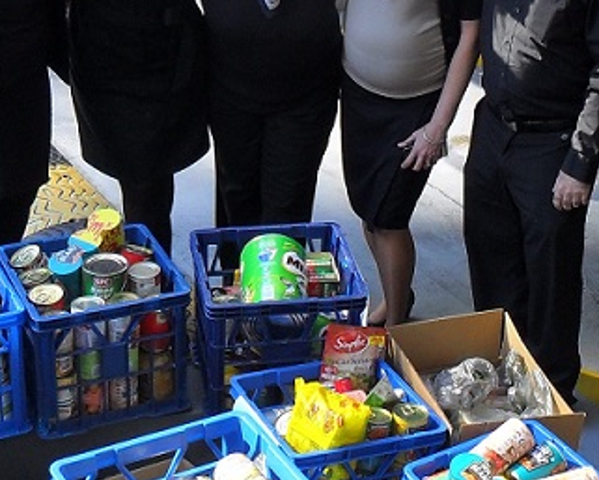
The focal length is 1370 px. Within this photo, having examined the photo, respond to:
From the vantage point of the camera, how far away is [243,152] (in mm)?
4404

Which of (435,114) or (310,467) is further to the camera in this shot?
(435,114)

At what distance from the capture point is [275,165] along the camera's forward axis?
4.38 meters

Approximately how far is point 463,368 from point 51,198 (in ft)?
7.76

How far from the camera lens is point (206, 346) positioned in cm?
376

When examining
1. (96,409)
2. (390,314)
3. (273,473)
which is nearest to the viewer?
(273,473)

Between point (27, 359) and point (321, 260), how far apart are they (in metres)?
0.86

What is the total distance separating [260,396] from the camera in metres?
3.75

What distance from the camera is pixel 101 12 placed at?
4146mm

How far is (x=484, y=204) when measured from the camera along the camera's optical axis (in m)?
4.43

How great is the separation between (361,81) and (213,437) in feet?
4.83

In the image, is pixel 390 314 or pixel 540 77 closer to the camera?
pixel 540 77

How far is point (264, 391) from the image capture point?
3.81 meters

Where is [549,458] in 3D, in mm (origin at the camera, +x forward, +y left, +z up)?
(3345, -608, -531)

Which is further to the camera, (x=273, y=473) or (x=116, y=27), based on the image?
(x=116, y=27)

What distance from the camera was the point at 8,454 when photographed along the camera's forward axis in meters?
3.70

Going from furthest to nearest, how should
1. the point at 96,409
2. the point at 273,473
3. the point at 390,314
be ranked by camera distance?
the point at 390,314, the point at 96,409, the point at 273,473

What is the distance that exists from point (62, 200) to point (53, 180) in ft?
0.79

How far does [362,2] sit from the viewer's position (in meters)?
4.22

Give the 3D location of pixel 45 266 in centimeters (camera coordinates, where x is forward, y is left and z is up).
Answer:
(376, 70, -7)

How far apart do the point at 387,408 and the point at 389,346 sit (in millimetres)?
331

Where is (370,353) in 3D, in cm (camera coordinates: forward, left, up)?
(361, -19, -30)

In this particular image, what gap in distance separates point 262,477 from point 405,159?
162 centimetres
